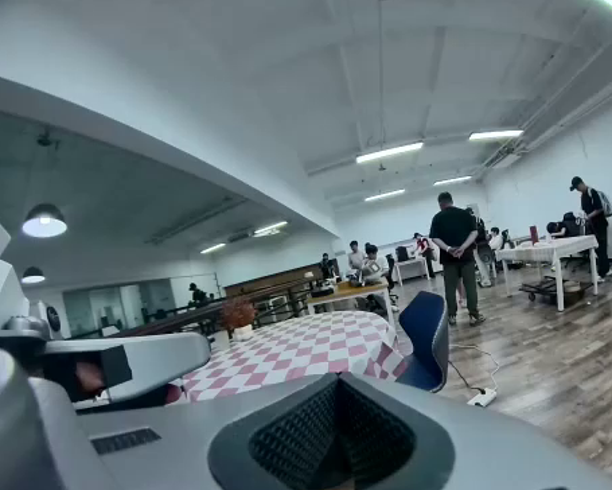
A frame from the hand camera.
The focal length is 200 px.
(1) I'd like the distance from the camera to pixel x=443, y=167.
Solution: 197.2 inches.
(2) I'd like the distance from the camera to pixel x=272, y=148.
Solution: 122.9 inches.
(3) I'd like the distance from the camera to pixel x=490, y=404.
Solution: 27.0 inches.
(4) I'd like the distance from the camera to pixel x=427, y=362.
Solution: 32.2 inches.
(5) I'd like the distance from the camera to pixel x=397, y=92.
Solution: 111.9 inches.
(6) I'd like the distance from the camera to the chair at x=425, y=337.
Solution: 32.6 inches.
